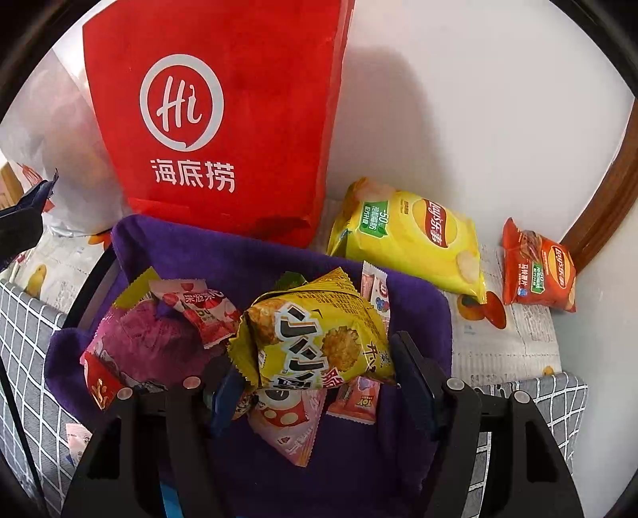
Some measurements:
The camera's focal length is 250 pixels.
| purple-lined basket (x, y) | (255, 259) |
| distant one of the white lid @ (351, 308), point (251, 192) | not in the image |
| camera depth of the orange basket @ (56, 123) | orange basket not found |
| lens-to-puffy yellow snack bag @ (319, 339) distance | 84 millimeters |
